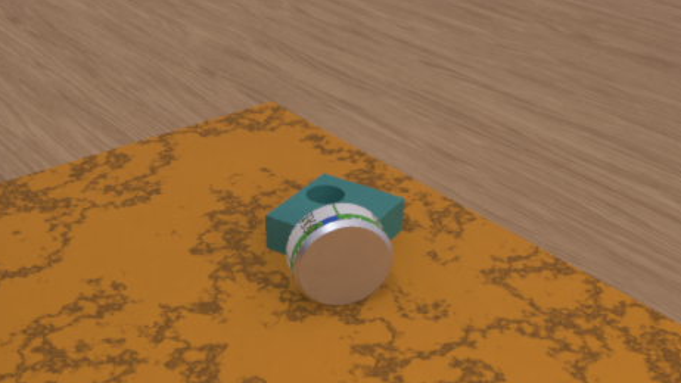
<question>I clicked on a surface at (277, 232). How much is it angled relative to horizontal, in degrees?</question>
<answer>90°</answer>
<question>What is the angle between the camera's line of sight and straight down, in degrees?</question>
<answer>61°</answer>
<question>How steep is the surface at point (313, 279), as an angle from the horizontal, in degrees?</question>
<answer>90°</answer>
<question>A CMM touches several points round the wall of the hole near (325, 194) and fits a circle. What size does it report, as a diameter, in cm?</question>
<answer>3.7cm</answer>
